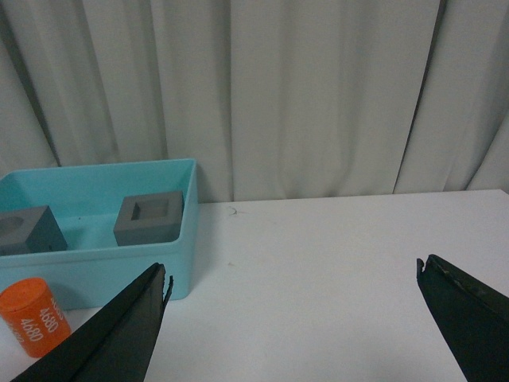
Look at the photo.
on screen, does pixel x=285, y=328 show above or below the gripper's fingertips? below
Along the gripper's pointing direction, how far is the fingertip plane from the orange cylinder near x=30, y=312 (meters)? about 0.141 m
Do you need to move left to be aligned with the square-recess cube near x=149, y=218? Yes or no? yes
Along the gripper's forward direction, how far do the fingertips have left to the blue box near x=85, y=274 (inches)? about 7.9 in
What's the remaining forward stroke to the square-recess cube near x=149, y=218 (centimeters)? about 30.0 cm
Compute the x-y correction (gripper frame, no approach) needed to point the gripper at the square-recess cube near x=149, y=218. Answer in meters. 0.161 m left, 0.187 m down
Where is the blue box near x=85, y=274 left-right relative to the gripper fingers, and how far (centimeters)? 21.1 cm left
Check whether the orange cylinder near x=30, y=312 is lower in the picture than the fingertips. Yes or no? yes
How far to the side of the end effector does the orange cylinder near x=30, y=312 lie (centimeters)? 23.8 cm left
